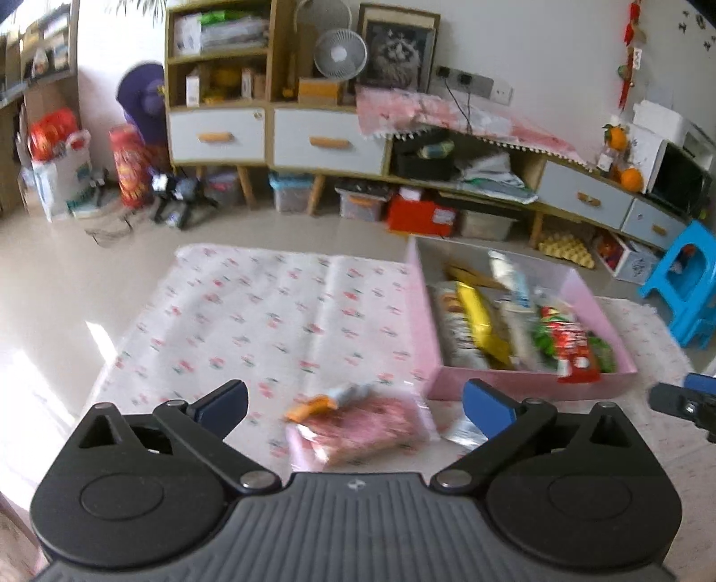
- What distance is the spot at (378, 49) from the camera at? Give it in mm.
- 924 millimetres
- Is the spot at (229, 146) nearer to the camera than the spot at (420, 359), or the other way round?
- The spot at (420, 359)
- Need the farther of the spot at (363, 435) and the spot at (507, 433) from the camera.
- The spot at (363, 435)
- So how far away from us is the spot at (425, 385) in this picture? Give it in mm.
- 267 millimetres
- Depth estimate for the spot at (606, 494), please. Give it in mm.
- 43 millimetres
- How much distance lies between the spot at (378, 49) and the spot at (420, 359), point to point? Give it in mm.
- 1141 millimetres
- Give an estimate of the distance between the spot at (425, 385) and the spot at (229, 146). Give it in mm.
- 1024 millimetres
